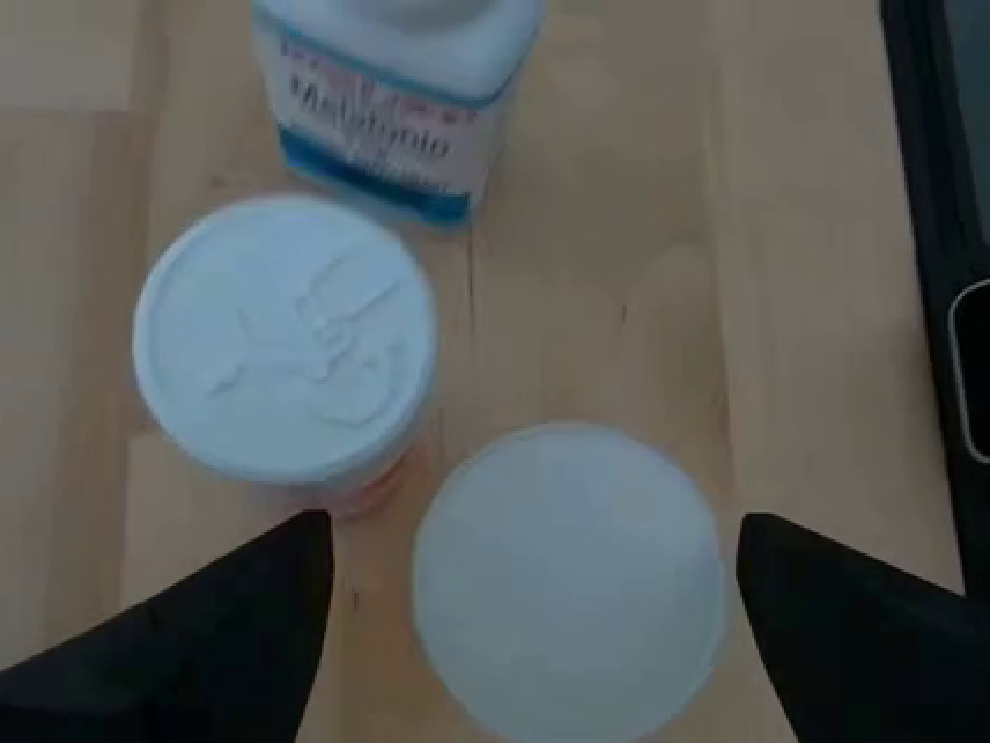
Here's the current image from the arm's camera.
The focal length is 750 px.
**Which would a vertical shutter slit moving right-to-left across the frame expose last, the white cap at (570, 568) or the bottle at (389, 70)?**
the bottle

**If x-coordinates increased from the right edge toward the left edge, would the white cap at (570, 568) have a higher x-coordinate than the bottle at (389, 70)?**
no

